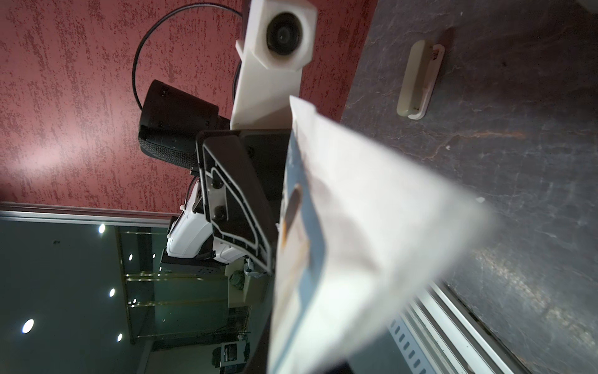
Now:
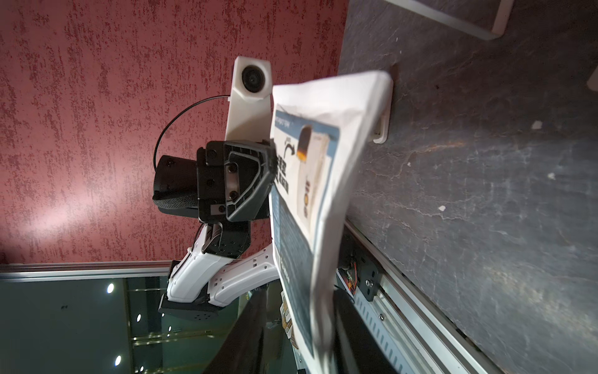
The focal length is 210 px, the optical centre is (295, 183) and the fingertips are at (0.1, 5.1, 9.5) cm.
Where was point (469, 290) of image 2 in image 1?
[496, 282]
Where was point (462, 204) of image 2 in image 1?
[508, 200]
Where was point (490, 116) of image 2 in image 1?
[570, 108]
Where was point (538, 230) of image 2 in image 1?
[595, 239]
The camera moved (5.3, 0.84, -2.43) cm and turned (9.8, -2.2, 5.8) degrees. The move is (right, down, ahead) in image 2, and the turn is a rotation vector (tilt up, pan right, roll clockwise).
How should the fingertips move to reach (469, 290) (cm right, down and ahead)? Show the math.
Match in image 1: (496, 282)
Lens distortion: small
With the camera's turn undone = (496, 282) rotated by (-9.8, 2.2, -5.8) degrees = (545, 310)
Shift in x = 545 − 469 = 76 px
Pixels from centre = 545 − 295 = 250 px
Depth = (focal length × move right − pixels from centre × move ahead) / shift = (210 × 5.3 − 250 × (-2.43)) / 76 = (1113 − (-607.5)) / 76 = 1720.5 / 76 = 22.6 cm
Right of the camera ≈ 18.9 cm
Down from the camera ≈ 10.8 cm
Offset = (right, down, depth) − fingertips = (18.9, 10.8, 22.6) − (0.1, 5.1, 9.5) = (18.8, 5.7, 13.1) cm
Between the fingers? no
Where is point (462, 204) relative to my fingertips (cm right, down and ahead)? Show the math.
Match in image 1: (508, 200)
Lens distortion: small
With the camera's turn undone = (508, 200) rotated by (-9.8, 2.2, -5.8) degrees = (532, 215)
Shift in x = 532 − 462 = 70 px
Pixels from centre = 532 − 295 = 237 px
Depth = (focal length × move right − pixels from centre × move ahead) / shift = (210 × 5.3 − 237 × (-2.43)) / 70 = (1113 − (-575.91)) / 70 = 1688.91 / 70 = 24.1 cm
Right of the camera = (x − centre x) × depth / focal length = (462 − 295) × 24.1 / 210 = 19.2 cm
Down from the camera = (y − centre y) × depth / focal length = (204 − 183) × 24.1 / 210 = 2.4 cm
Offset = (right, down, depth) − fingertips = (19.2, 2.4, 24.1) − (0.1, 5.1, 9.5) = (19.1, -2.7, 14.6) cm
Between the fingers? no
